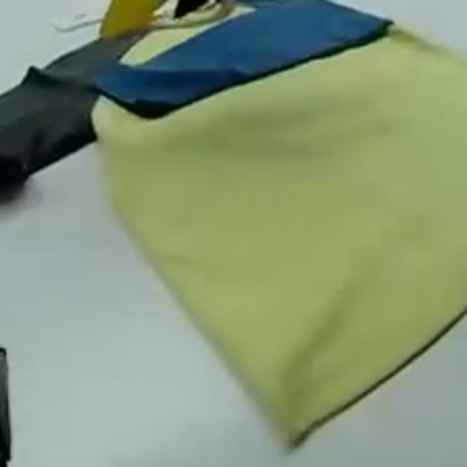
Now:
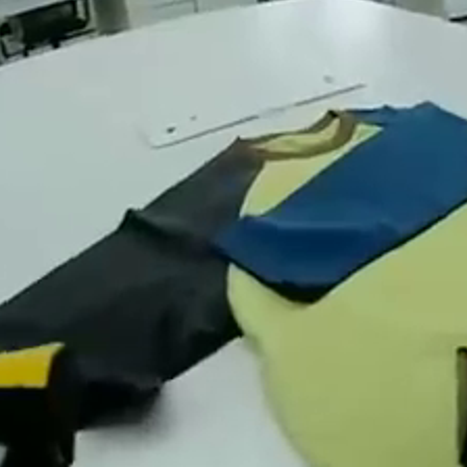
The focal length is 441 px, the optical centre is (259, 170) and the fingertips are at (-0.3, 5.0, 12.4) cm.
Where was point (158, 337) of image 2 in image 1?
[34, 137]
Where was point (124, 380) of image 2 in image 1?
[1, 153]
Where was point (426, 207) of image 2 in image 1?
[274, 59]
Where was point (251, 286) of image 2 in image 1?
[111, 108]
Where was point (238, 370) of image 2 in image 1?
[90, 161]
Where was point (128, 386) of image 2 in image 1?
[4, 160]
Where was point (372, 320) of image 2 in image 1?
[211, 132]
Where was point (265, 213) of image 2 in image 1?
[139, 63]
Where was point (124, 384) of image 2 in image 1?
[1, 158]
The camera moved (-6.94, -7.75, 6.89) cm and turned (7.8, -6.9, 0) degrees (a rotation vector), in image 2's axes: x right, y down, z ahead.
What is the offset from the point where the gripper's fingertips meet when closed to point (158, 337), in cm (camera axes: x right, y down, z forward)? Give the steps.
Match in image 1: (34, 137)
Lens distortion: too large to triangulate
Depth by eye: about 24.3 cm
Right of the camera: about -6.0 cm
Down from the camera: about 9.9 cm
Offset = (right, down, depth) - fingertips = (-6.0, 9.9, 24.3) - (-0.3, 5.0, 12.4) = (-5.7, 4.9, 11.9) cm
Between the fingers? no
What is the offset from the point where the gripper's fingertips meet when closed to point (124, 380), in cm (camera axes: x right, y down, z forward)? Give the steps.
Match in image 1: (1, 153)
Lens distortion: too large to triangulate
Depth by eye: about 19.0 cm
Right of the camera: about -6.6 cm
Down from the camera: about 10.2 cm
Offset = (right, down, depth) - fingertips = (-6.6, 10.2, 19.0) - (-0.3, 5.0, 12.4) = (-6.3, 5.2, 6.6) cm
Between the fingers? no
